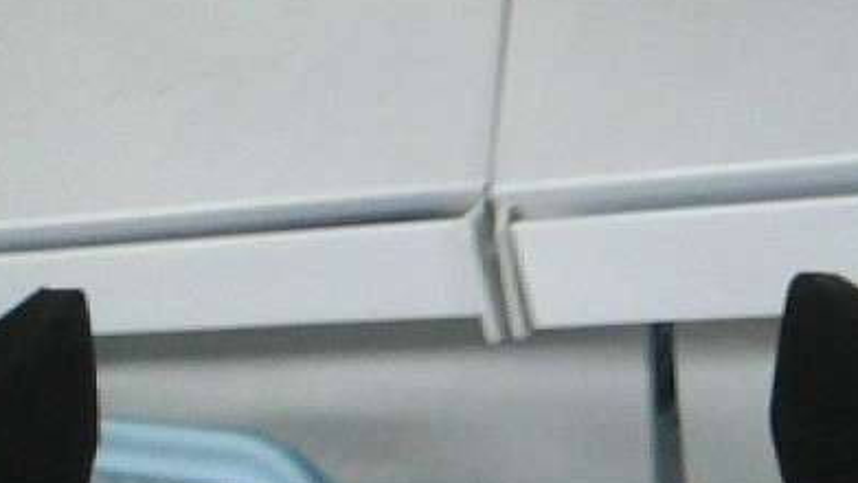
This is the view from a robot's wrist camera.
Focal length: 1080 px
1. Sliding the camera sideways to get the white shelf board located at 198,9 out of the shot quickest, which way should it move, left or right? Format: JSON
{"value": "right"}
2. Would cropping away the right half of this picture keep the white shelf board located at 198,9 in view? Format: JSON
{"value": "yes"}
